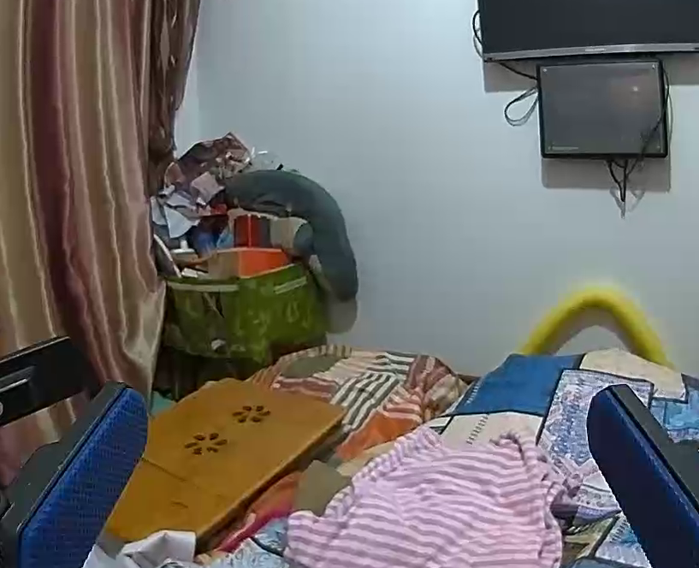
Prompt: Where along the depth axis is the wooden lap tray at column 217, row 461, counting from the camera? I need it in m. A rough figure will do. Return JSON.
Response: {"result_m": 0.9}

Prompt: Range to the point at column 555, row 150? I need it in m. A rough figure will do. Return JSON.
Response: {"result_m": 1.5}

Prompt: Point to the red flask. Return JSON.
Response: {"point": null}

